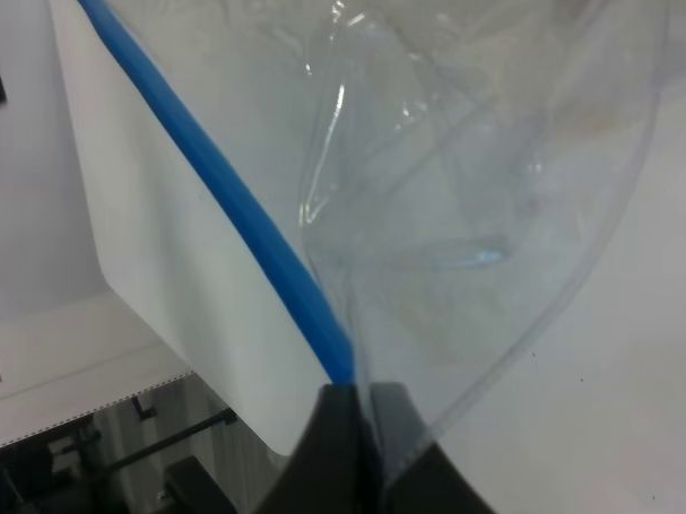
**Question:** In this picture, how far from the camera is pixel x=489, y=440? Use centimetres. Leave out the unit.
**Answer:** 32.1

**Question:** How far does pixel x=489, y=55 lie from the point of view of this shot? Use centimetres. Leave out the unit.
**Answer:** 27.1

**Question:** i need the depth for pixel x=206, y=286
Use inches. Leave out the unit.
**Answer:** 21.5

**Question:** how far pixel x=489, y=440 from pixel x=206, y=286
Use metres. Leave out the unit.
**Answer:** 0.293

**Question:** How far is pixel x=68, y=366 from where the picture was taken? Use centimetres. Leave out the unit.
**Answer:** 126.2

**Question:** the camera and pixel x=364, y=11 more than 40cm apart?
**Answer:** No

